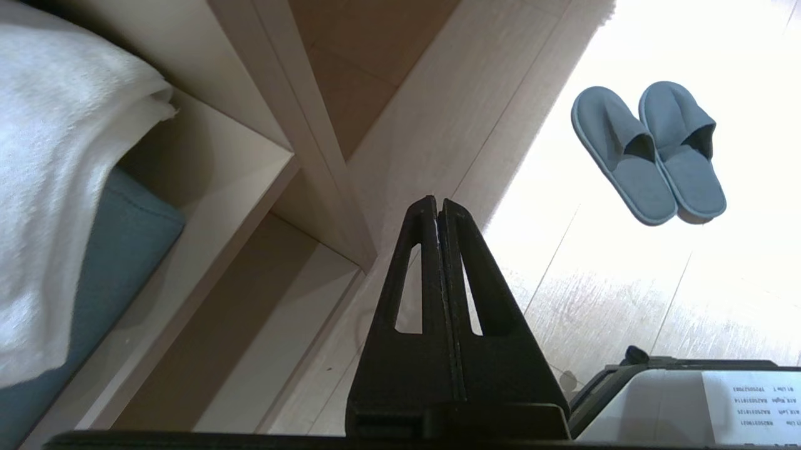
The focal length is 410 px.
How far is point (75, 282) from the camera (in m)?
0.176
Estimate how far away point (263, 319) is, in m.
0.583
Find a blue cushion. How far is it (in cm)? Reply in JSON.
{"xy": [137, 225], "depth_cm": 21.6}
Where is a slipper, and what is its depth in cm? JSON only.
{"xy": [616, 138], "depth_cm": 68.4}
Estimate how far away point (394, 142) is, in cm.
74.3
